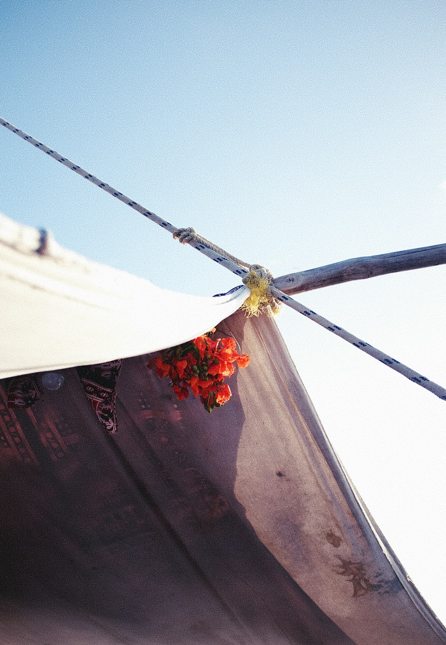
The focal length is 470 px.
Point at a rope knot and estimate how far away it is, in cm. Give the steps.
Pixel: (259, 292)
Endpoints: (256, 264), (262, 313)
Apparent span = sqrt((262 - 256)^2 + (313 - 264)^2) = 49 px
Actual span: about 8.2 cm
Distance from the camera = focal length * actual span / apparent span = 470 * 8.2 / 49 = 78.7 cm
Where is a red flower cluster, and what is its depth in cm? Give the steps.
Pixel: (200, 369)
Endpoints: (148, 366), (248, 364)
Apparent span = sqrt((248 - 148)^2 + (366 - 364)^2) = 100 px
Actual span: about 15.8 cm
Distance from the camera = focal length * actual span / apparent span = 470 * 15.8 / 100 = 74.3 cm
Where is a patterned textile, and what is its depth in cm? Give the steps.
Pixel: (102, 389)
Endpoints: (99, 364), (108, 431)
Apparent span = sqrt((108 - 99)^2 + (431 - 364)^2) = 68 px
Actual span: about 11.1 cm
Distance from the camera = focal length * actual span / apparent span = 470 * 11.1 / 68 = 76.7 cm
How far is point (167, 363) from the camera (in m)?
0.761
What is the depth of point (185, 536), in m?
0.813
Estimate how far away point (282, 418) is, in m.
0.826
